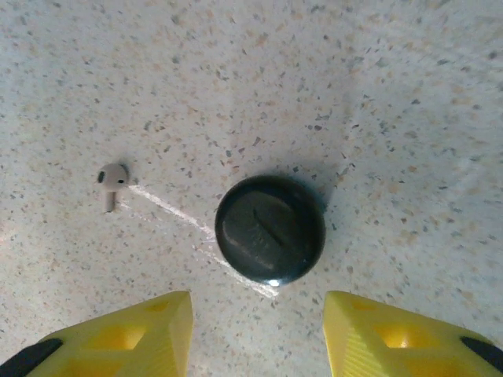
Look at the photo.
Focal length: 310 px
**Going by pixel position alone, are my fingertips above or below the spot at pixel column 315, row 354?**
In the shot, the fingertips are above the spot at pixel column 315, row 354.

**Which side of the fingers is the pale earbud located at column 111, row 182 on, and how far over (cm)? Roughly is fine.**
8 cm left to line up with the pale earbud located at column 111, row 182.

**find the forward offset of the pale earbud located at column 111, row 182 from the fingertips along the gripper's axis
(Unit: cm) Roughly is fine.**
About 8 cm.

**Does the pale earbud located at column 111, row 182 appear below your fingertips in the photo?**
No.

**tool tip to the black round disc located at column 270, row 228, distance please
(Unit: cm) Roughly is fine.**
The fingertips are 4 cm from the black round disc located at column 270, row 228.

